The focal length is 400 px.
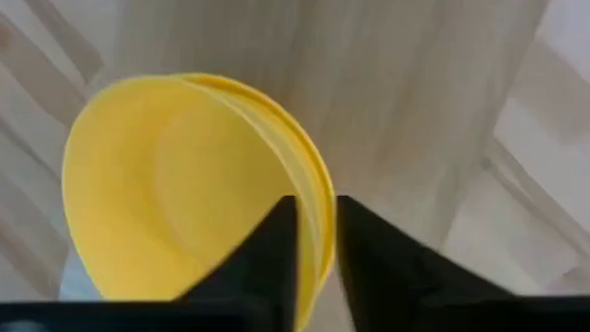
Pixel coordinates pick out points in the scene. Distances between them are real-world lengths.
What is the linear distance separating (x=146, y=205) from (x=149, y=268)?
0.029m

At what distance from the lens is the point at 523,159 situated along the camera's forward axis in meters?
0.315

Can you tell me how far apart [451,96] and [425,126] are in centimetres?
1.8

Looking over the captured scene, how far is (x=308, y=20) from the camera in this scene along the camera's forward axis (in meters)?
0.190

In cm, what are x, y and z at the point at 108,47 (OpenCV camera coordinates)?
(-17.4, -11.1, 36.8)

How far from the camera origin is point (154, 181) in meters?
0.187

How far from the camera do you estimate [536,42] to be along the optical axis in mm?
298

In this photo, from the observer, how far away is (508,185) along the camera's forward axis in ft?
1.054

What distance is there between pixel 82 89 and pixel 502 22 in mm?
363

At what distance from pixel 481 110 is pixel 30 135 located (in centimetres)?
42.1

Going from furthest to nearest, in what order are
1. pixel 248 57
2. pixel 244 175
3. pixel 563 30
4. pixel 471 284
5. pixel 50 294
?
pixel 50 294 → pixel 563 30 → pixel 248 57 → pixel 244 175 → pixel 471 284

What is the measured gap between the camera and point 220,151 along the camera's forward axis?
0.572 ft

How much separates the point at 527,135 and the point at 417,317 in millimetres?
302

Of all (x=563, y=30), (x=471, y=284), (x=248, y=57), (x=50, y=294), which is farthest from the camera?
(x=50, y=294)

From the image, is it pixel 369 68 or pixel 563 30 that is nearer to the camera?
pixel 369 68

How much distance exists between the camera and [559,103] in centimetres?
30.3

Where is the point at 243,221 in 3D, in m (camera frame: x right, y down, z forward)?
(-0.023, 0.024, 0.178)

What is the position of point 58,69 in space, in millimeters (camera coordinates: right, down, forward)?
(-231, -94, 384)

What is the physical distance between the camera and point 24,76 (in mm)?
393

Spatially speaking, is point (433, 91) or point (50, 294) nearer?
point (433, 91)

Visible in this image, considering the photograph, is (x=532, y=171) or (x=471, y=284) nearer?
(x=471, y=284)

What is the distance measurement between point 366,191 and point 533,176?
191 mm

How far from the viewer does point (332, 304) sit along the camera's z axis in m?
0.215
